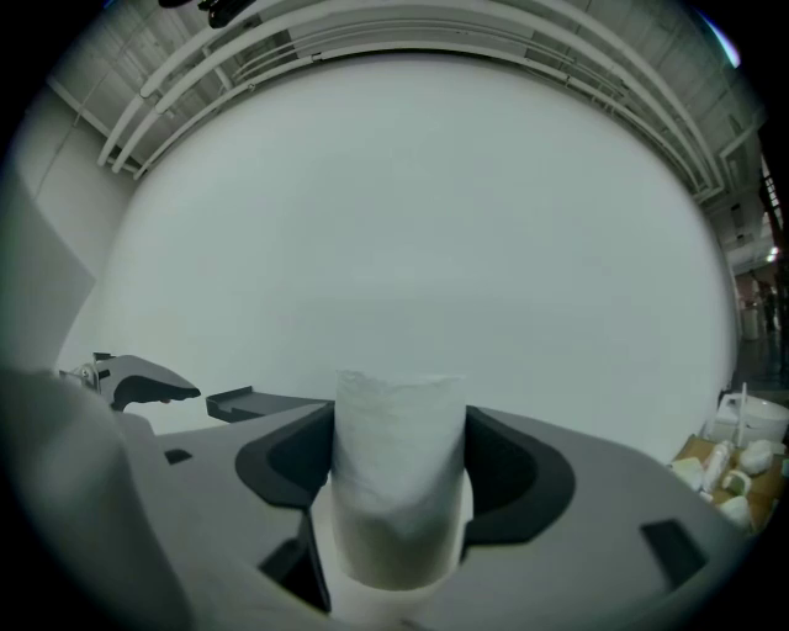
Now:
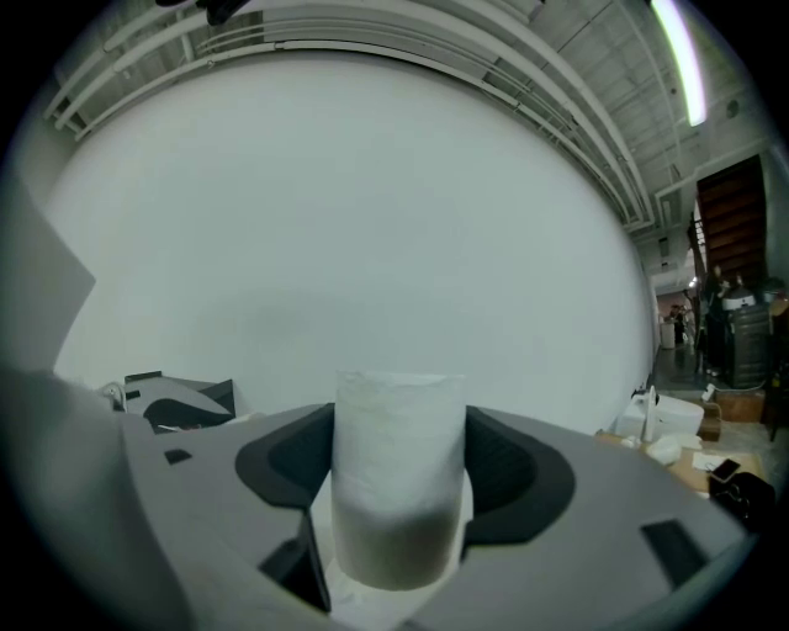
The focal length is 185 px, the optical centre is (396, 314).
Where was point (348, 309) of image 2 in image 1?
[490, 304]
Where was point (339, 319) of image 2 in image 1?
[482, 316]
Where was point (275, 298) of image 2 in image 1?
[404, 295]
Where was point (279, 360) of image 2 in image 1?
[413, 369]
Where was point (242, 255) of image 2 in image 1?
[353, 249]
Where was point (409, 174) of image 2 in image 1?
[510, 155]
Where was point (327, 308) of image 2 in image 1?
[467, 304]
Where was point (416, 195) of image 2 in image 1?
[524, 176]
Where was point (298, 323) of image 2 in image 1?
[436, 323]
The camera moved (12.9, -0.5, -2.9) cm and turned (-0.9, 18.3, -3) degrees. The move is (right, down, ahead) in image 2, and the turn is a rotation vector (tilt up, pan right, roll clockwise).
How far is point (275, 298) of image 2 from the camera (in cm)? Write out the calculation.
Match in image 1: (404, 295)
Lens distortion: too large to triangulate
Estimated depth ≈ 27.2 cm
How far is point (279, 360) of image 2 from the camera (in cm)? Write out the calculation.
Match in image 1: (413, 369)
Lens distortion: too large to triangulate
Estimated depth ≈ 26.3 cm
